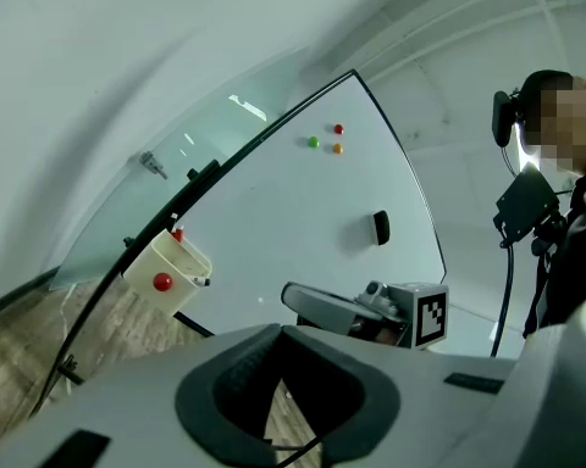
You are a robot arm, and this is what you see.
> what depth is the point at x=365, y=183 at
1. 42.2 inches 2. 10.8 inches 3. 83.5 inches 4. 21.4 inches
4
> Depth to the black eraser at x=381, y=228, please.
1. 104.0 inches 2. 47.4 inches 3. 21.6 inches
3
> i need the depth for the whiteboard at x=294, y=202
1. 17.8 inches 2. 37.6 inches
1
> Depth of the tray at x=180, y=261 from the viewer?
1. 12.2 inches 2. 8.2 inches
1
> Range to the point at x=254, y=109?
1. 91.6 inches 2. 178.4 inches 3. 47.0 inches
3
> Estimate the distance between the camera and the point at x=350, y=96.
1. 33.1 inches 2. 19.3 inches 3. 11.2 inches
2
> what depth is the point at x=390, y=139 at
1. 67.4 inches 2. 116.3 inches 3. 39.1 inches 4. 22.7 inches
4
